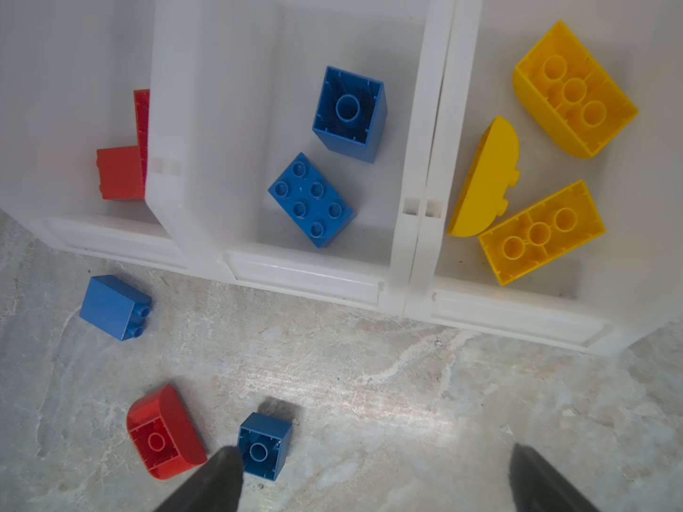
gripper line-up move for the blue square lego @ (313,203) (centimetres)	left 4.6 / up 4.0
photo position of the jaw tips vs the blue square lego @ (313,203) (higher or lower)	lower
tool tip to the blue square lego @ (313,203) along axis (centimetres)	13.8
